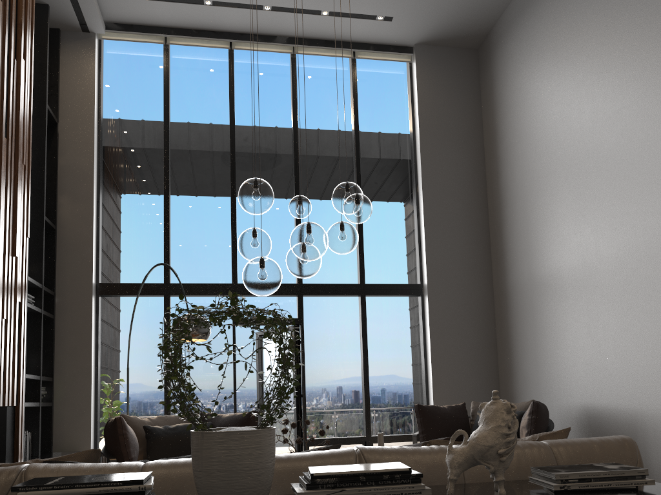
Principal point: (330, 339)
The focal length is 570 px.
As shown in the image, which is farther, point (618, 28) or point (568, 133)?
point (568, 133)

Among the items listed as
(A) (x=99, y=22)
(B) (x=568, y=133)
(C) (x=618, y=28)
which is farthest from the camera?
(A) (x=99, y=22)

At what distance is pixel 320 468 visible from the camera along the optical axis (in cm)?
147

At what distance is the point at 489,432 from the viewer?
1525 mm

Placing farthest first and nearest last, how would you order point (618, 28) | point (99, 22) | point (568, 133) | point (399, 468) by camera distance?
point (99, 22) → point (568, 133) → point (618, 28) → point (399, 468)

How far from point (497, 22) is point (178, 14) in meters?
4.21

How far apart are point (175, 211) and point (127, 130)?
1.25 m

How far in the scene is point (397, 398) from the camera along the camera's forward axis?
25.2 feet

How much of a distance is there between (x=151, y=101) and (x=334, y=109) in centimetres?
248

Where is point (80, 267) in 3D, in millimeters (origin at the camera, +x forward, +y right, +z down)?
(6897, -3053, -883)

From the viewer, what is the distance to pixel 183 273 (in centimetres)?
737

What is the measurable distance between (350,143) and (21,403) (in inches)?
211

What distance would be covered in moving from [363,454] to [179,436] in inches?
154

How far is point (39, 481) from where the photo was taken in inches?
54.1

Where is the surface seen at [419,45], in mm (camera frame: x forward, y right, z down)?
(8029, 1261, -4183)

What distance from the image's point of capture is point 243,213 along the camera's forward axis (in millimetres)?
7596

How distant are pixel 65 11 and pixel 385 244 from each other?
4.89m

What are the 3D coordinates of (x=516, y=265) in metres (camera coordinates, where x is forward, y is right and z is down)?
(7.17, 2.36, -0.93)

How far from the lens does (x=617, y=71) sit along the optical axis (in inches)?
208

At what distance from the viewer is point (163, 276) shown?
732 cm

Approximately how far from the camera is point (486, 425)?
1551mm

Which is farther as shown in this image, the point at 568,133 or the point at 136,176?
the point at 136,176

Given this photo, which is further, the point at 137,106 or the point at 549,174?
the point at 137,106
